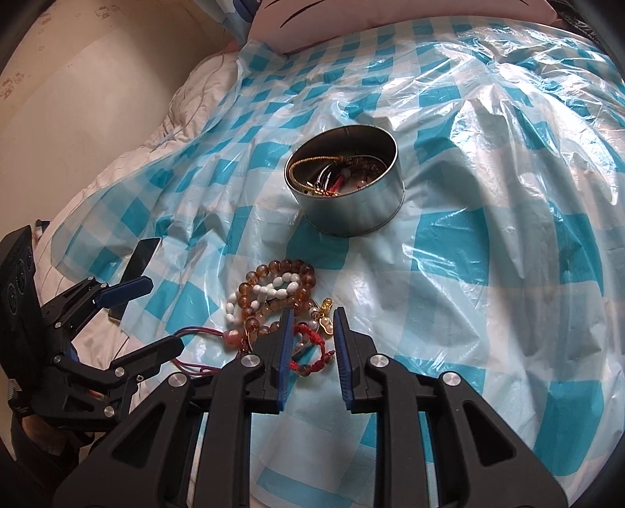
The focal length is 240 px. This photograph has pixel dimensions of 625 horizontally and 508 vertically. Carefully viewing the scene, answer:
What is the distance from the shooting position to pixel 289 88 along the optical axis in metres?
0.503

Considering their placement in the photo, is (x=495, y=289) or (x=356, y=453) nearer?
(x=356, y=453)

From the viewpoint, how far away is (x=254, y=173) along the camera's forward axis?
0.905ft

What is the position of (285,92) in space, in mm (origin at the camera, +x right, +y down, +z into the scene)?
(-62, -395, 492)

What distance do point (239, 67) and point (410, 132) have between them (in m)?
0.594

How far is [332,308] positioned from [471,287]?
96 millimetres

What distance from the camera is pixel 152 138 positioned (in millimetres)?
642

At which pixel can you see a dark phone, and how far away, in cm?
[140, 257], 34.7 cm

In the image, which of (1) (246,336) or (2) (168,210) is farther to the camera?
(2) (168,210)

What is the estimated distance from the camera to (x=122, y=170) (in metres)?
0.453

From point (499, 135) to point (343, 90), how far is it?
0.298 m

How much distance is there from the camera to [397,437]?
4.5 centimetres

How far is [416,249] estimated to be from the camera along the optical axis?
0.510 feet

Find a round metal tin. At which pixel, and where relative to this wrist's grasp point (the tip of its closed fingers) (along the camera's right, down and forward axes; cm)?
(351, 210), offset (2.9, -6.8, 4.3)

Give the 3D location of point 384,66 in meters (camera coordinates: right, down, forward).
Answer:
(0.145, -0.366, 0.348)

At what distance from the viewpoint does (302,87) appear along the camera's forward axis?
0.474m

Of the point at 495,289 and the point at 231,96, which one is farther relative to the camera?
the point at 231,96

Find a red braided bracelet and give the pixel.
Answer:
(308, 346)

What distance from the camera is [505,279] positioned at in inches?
4.50

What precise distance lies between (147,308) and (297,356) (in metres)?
0.247
